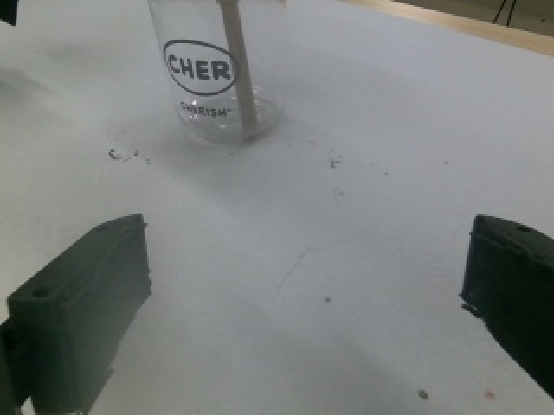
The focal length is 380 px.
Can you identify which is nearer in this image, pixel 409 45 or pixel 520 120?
pixel 520 120

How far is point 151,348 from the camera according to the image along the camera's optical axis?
14.1cm

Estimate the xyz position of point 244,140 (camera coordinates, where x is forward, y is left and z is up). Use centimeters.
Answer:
(23.2, 2.0, 4.1)

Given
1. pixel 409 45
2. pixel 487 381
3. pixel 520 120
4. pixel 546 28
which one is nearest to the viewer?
pixel 487 381

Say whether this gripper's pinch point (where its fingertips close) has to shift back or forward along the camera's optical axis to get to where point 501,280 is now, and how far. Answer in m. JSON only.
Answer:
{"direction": "back", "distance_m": 0.029}

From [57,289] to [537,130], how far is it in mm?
268

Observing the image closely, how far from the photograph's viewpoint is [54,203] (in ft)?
0.643

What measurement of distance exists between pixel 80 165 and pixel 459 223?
209mm

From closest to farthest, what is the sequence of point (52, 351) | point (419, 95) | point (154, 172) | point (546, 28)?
point (52, 351), point (154, 172), point (419, 95), point (546, 28)

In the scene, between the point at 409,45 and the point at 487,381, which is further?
the point at 409,45

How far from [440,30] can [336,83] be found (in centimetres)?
14.3

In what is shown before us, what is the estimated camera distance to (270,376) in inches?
5.23

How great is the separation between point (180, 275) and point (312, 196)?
0.077 meters

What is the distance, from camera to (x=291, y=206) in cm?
19.1

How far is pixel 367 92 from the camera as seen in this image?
0.882ft

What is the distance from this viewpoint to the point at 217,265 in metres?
0.166

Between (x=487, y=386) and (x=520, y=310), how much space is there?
0.222ft

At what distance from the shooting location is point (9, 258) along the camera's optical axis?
0.562ft

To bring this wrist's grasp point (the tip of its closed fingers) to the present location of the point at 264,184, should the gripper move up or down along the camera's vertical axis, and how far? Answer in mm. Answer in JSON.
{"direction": "up", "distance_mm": 21}

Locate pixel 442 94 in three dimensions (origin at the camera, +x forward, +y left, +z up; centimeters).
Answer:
(26.4, -11.6, 8.0)

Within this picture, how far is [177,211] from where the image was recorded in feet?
0.624

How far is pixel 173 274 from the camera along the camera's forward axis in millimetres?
164

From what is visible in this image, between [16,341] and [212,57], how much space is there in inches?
6.18

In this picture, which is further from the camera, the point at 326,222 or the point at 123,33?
the point at 123,33

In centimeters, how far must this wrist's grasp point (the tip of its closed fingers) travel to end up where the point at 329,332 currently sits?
5.2

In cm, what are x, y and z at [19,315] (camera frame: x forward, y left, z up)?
(6.0, 4.2, -1.8)

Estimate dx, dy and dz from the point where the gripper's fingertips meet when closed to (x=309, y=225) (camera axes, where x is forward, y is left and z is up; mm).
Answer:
(69, -8, 0)
